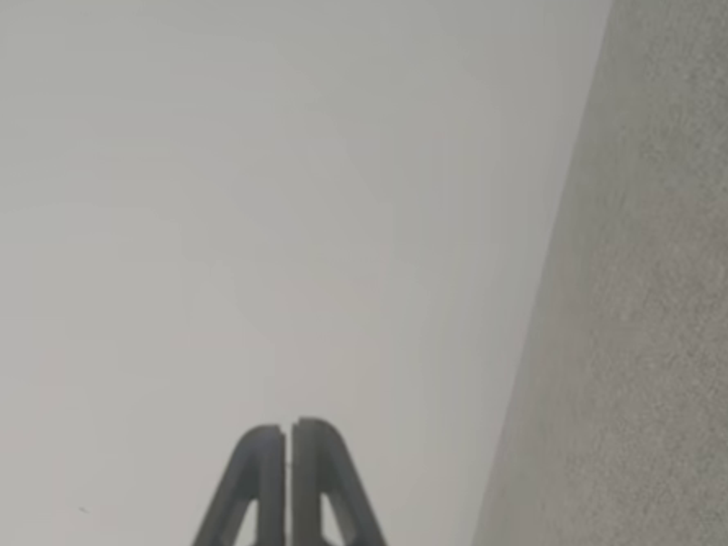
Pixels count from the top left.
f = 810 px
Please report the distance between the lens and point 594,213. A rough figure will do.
15 in
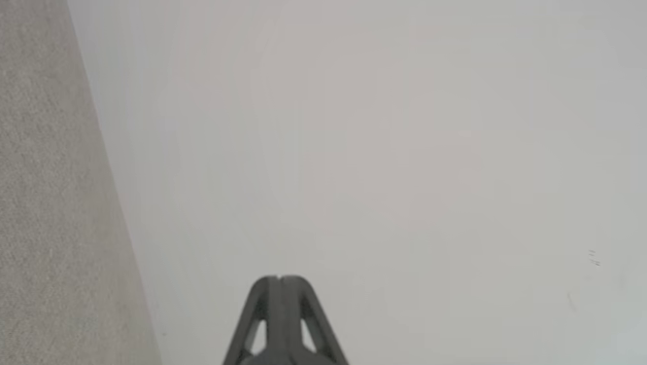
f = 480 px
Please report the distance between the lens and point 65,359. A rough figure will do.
11 in
